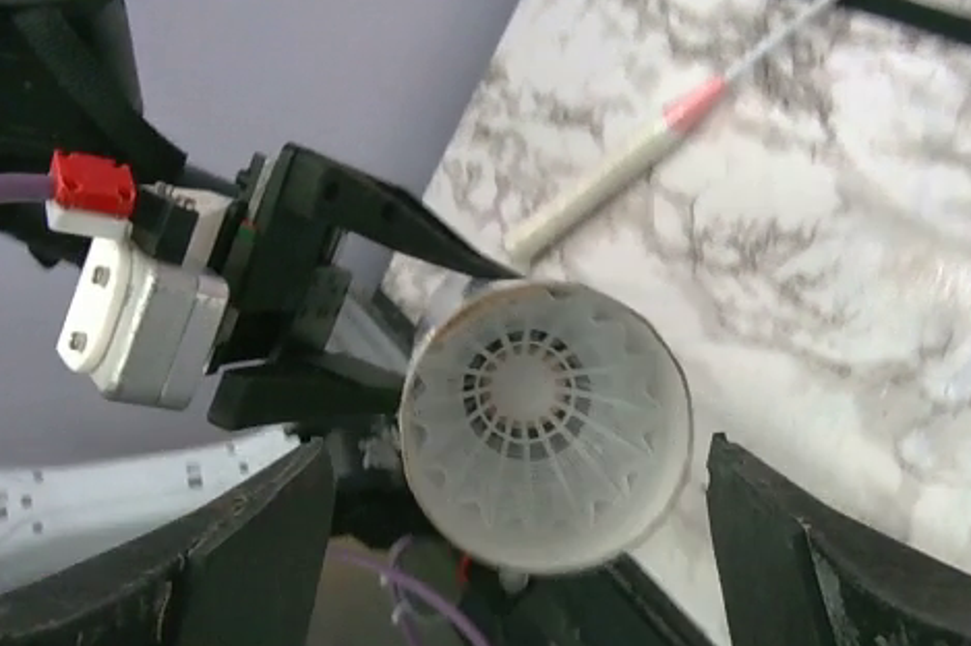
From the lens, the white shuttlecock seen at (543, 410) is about 18.9 cm away.
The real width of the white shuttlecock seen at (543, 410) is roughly 6.6 cm.
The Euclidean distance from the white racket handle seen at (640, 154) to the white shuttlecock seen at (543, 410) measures 40.2 cm.
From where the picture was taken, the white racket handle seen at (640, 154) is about 55.7 cm away.
